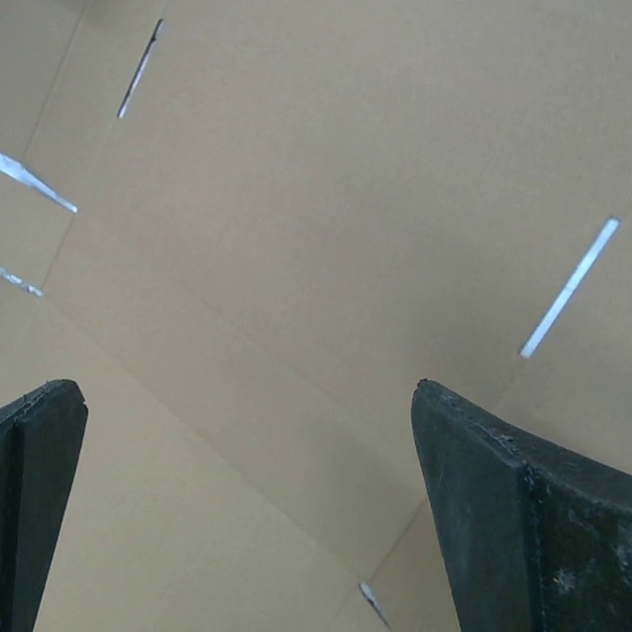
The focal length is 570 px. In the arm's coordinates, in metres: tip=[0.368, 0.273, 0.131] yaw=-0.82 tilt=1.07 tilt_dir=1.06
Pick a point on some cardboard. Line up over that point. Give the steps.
Cardboard: at (365, 167)
Where the gripper would land: (383, 388)
Offset right in the picture ≈ -0.003 m
Offset up in the picture ≈ 0.099 m
Picture right, in the arm's axes = (cos(yaw), sin(yaw)) = (cos(-0.82), sin(-0.82)) = (0.682, -0.731)
Picture up, in the arm's axes = (-sin(yaw), cos(yaw)) = (0.731, 0.682)
Move = offset right × picture right + offset up × picture up = -0.003 × (0.682, -0.731) + 0.099 × (0.731, 0.682) = (0.070, 0.070) m
Target = tip + move = (0.368, 0.273) + (0.070, 0.070) = (0.438, 0.343) m
Length of the move = √(0.070² + 0.070²) = 0.099 m
Lined up before the move (within 0.02 m)? 0.099 ≥ 0.02, so no
